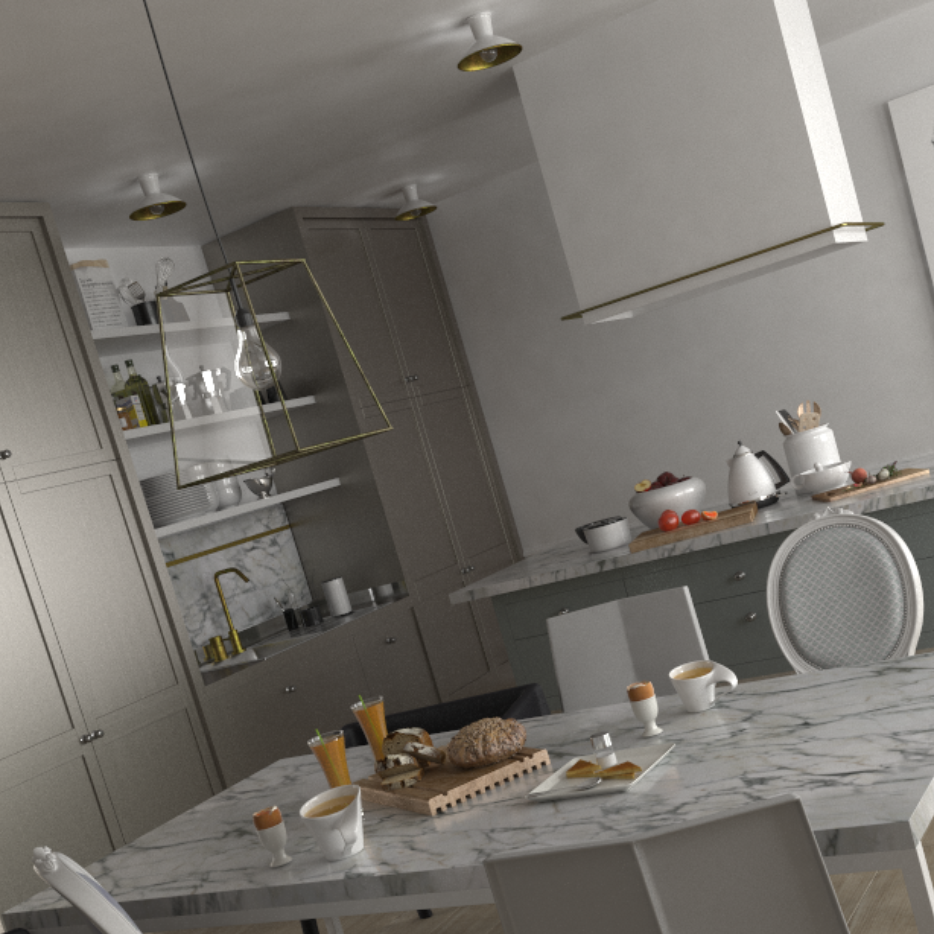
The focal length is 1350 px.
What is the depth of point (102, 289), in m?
5.219
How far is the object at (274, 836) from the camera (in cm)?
236.6
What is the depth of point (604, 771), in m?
2.327
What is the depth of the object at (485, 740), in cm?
257.7
